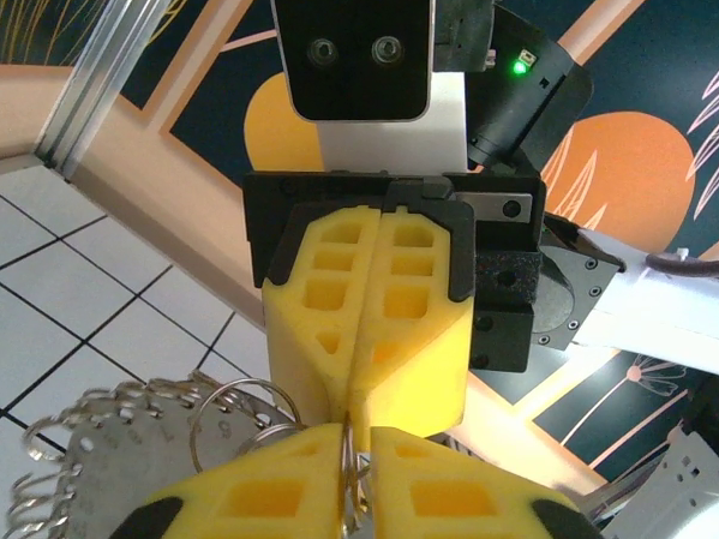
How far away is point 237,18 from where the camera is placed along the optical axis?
22.65 inches

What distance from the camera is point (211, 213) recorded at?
67.0 centimetres

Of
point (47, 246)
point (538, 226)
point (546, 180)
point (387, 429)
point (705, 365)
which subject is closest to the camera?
point (387, 429)

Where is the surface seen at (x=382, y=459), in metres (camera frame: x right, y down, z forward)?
(0.004, 0.030, 0.075)

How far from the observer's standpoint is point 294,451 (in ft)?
0.254

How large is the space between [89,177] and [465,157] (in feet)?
2.119

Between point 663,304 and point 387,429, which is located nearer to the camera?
point 387,429

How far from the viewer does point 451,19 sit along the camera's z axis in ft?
0.430

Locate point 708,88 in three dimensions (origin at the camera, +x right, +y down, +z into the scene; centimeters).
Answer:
(41.7, -21.6, 57.3)

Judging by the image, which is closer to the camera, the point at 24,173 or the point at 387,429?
the point at 387,429

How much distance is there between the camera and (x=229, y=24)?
0.578 m

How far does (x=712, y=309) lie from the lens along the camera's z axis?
269mm

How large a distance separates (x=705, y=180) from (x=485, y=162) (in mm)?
555

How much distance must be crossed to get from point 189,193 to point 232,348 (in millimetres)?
237

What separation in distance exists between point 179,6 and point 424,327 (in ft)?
2.038

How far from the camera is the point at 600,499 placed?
79.9cm

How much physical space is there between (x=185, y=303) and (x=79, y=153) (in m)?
0.272

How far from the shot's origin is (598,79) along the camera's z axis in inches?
22.72

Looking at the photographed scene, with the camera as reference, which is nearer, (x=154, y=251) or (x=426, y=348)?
(x=426, y=348)

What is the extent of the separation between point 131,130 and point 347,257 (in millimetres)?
621

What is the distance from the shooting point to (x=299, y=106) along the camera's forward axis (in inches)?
5.73

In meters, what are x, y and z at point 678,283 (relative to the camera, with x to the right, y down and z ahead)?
(0.178, 0.008, 0.265)

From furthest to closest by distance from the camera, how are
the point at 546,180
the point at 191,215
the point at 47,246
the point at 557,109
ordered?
the point at 191,215, the point at 546,180, the point at 47,246, the point at 557,109
